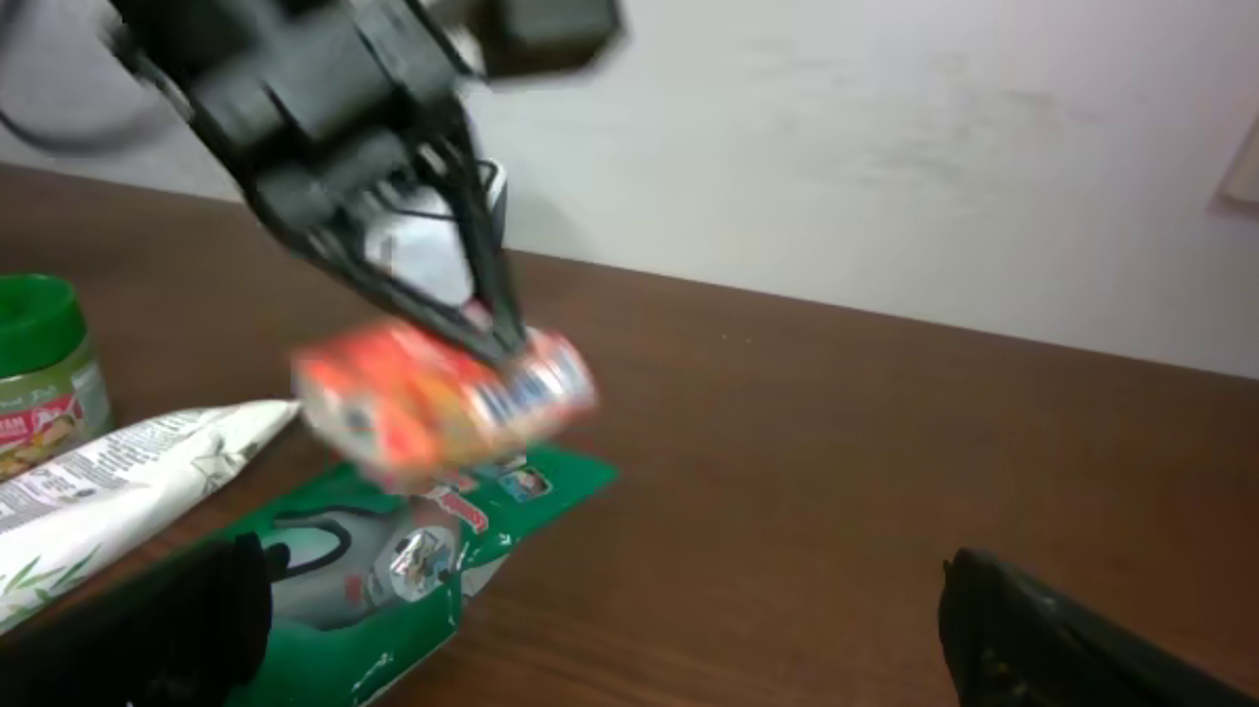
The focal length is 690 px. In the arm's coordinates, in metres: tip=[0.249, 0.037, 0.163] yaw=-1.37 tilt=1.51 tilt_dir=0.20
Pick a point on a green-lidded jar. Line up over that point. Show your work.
Green-lidded jar: pixel (11, 377)
Where the gripper would land: below the image
Gap right in the image ≈ -0.259 m
Gap up in the image ≈ 0.195 m
Image right, in the arm's axes = (cos(yaw), sin(yaw)) = (cos(-1.37), sin(-1.37)) = (0.199, -0.980)
Image up, in the arm's axes = (-sin(yaw), cos(yaw)) = (0.980, 0.199)
Move = gap right · image right + gap up · image up = -0.259 · (0.199, -0.980) + 0.195 · (0.980, 0.199) = (0.140, 0.293) m
New position = tip + move = (0.249, 0.037) + (0.140, 0.293) = (0.389, 0.330) m
Distance to move = √(0.140² + 0.293²) = 0.325 m
Lined up before moving (within 0.02 m)? 0.325 ≥ 0.02, so no
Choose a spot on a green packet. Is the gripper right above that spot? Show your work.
Green packet: pixel (380, 558)
Where the gripper would land: below the image
Gap right in the image ≈ -0.076 m
Gap up in the image ≈ 0.137 m
Image right, in the arm's axes = (cos(yaw), sin(yaw)) = (cos(-1.37), sin(-1.37)) = (0.199, -0.980)
Image up, in the arm's axes = (-sin(yaw), cos(yaw)) = (0.980, 0.199)
Move = gap right · image right + gap up · image up = -0.076 · (0.199, -0.980) + 0.137 · (0.980, 0.199) = (0.119, 0.102) m
New position = tip + move = (0.249, 0.037) + (0.119, 0.102) = (0.368, 0.139) m
Distance to move = √(0.119² + 0.102²) = 0.157 m
Lined up (within 0.02 m)? 0.157 ≥ 0.02, so no
